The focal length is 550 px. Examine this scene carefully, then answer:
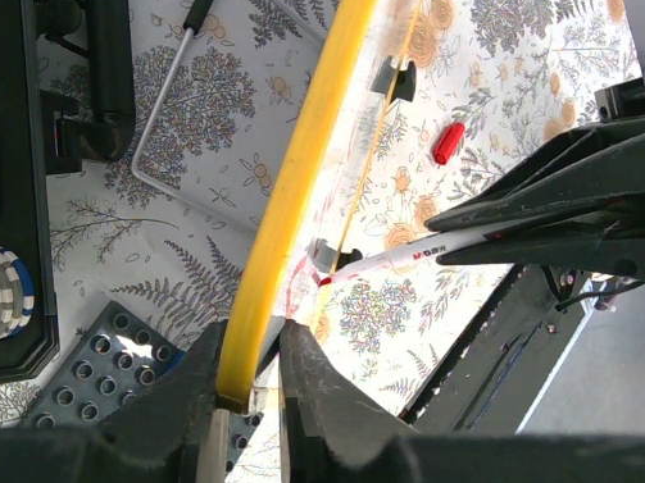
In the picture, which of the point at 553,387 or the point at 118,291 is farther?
the point at 553,387

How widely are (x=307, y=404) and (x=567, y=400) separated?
0.621 meters

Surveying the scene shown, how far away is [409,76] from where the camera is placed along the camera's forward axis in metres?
0.415

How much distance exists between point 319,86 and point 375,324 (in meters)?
0.347

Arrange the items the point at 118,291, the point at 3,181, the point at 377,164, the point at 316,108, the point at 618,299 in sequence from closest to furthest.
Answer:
the point at 316,108 → the point at 3,181 → the point at 118,291 → the point at 377,164 → the point at 618,299

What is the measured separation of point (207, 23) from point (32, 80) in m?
0.140

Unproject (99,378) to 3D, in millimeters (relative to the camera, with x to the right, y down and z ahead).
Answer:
(-120, 74, 283)

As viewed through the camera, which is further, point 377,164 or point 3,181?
point 377,164

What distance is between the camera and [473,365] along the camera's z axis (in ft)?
1.689

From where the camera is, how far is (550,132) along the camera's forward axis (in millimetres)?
602

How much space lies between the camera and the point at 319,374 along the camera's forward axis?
100 mm

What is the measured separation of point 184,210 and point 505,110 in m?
0.355

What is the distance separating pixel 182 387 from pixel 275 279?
0.026 metres

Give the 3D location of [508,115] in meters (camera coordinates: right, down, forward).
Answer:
(0.175, -0.119, 0.551)

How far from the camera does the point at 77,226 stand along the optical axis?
0.286m

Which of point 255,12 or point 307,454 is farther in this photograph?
point 255,12

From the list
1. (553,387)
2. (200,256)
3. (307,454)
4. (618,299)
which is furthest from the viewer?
(618,299)

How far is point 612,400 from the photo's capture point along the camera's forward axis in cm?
69.6

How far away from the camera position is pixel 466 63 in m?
0.509

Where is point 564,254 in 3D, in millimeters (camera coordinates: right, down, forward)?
(94, 5, 226)

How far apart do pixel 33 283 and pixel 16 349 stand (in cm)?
2.9

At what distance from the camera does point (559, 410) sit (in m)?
0.615

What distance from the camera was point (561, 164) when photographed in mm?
246
